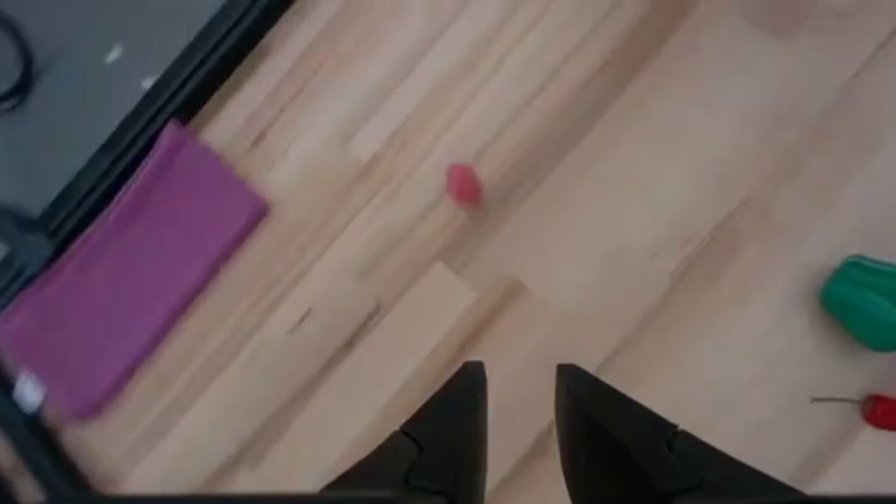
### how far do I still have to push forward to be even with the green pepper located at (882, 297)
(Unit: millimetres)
~175 mm

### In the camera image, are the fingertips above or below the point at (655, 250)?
below

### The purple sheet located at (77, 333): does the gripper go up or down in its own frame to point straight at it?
down

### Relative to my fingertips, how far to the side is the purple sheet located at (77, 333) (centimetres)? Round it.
32 cm left

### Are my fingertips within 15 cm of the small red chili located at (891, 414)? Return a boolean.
false

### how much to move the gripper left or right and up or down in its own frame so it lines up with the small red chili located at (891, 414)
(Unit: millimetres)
230 mm right; 110 mm down

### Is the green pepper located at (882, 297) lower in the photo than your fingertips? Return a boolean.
false

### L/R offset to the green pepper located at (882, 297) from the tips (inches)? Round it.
8 in right

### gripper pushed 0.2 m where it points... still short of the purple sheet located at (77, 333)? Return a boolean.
true

